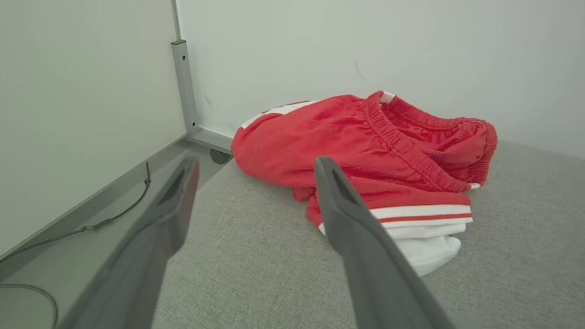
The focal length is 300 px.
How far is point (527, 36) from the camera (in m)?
0.471
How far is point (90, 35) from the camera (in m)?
0.604
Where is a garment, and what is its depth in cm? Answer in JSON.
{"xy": [412, 157], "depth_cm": 25.8}
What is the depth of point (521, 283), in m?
0.221
